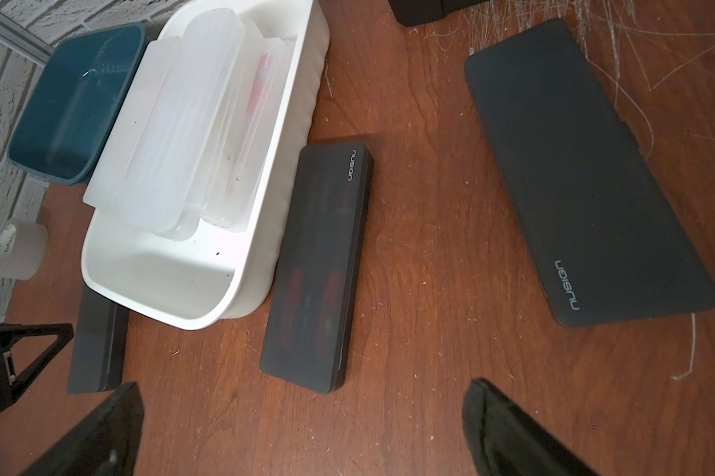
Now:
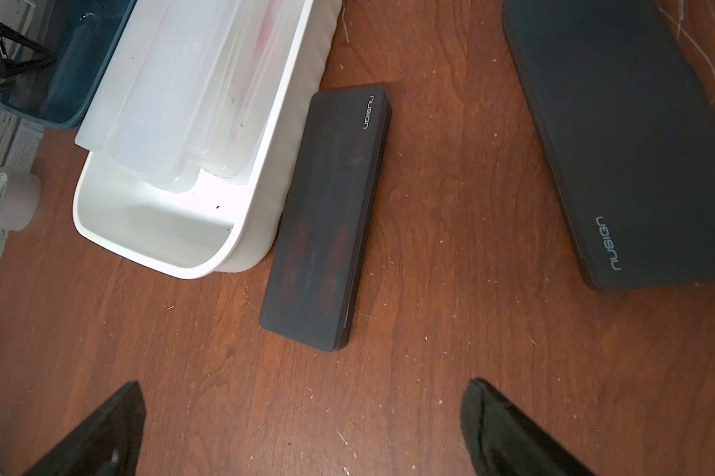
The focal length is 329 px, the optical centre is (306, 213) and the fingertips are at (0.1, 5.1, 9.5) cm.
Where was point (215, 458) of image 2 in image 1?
out of view
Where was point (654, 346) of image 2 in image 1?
[618, 377]
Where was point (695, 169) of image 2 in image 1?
[635, 216]
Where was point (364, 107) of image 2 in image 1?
[348, 160]
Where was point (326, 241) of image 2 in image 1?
[319, 286]
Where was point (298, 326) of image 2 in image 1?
[296, 369]
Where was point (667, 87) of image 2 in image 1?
[606, 143]
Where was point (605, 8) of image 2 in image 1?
[550, 73]
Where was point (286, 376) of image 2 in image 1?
[288, 417]
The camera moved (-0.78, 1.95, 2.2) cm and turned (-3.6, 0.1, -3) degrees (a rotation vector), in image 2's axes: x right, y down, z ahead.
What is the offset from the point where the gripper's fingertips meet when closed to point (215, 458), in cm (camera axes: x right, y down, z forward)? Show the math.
Same point in image 1: out of view, so can't triangulate
Depth by eye ≈ 27.2 cm
Right of the camera ≈ -7.5 cm
Down from the camera ≈ 19.0 cm
From the fingertips = (right, down, depth) − fingertips = (-7.5, 19.0, 27.2) − (0.1, 5.1, 9.5) = (-7.6, 13.9, 17.7) cm
Between the fingers? no
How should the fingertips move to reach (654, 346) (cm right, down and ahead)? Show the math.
Same point in image 1: (618, 377)
Lens distortion: small
Without the rotation = (618, 377) rotated by (3.6, -0.1, 3) degrees = (599, 367)
Parallax in x = 599 − 654 = -55 px
Pixels from centre = 599 − 306 = 293 px
Depth = (focal length × move right − pixels from centre × move ahead) ÷ parallax = (329 × (-0.78) − 293 × 2.2) ÷ (-55) = (-256.62 − 644.6) ÷ (-55) = -901.22 ÷ (-55) = 16.4 cm
Right of the camera ≈ 17.5 cm
Down from the camera ≈ 6.2 cm
From the fingertips = (right, down, depth) − fingertips = (17.5, 6.2, 16.4) − (0.1, 5.1, 9.5) = (17.4, 1.1, 6.9) cm
Between the fingers? no
